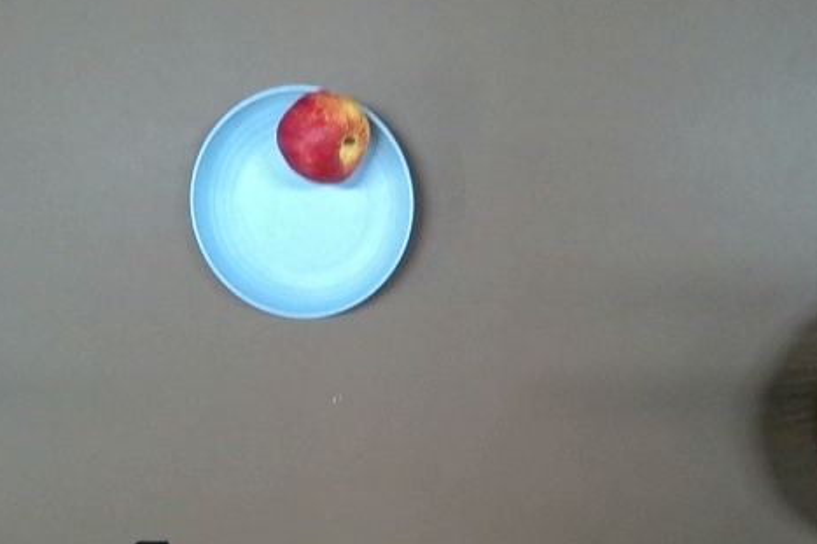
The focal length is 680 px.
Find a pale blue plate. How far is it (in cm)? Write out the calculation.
Location: (301, 249)
Opposite edges: (196, 159), (404, 247)
Apparent size = √((404 - 196)² + (247 - 159)²) = 226 px
Actual size ≈ 19.8 cm
Depth = focal length · actual size / apparent size = 680 · 19.8 / 226 = 59.6 cm
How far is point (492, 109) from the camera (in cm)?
58.7
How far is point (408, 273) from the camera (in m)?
0.617
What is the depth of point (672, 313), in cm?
60.3
